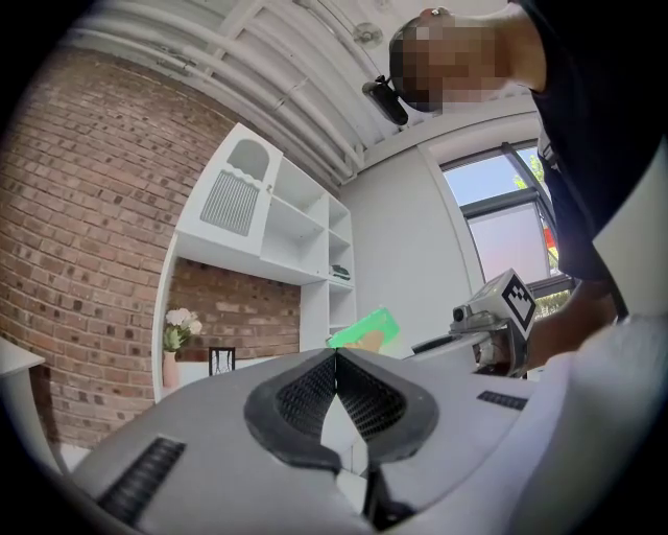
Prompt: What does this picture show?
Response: It shows a fisheye view over a gripper's dark jaws in a room with a brick wall and white shelving, with a person leaning in on the right.

Prompt: How long would a straight line from the point at [349, 294] to the spot at [364, 329] be?
Response: 101 cm

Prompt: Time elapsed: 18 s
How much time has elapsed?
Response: 18 seconds have elapsed.

Prompt: What's the camera depth reading for the spot at [364, 329]?
Response: 15 cm

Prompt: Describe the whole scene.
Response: A room with a red-brown brick wall, a white cabinet with open shelves and a white ceiling with exposed pipes is seen past a gripper in the foreground. Pale flowers in a pink vase stand on the left, and a bright green item is visible beyond the jaws. On the right, a person in dark clothing with a blurred face is next to another device with a black-and-white square marker, in front of a window.

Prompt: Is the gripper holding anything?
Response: No, the gripper does not appear to be holding anything.

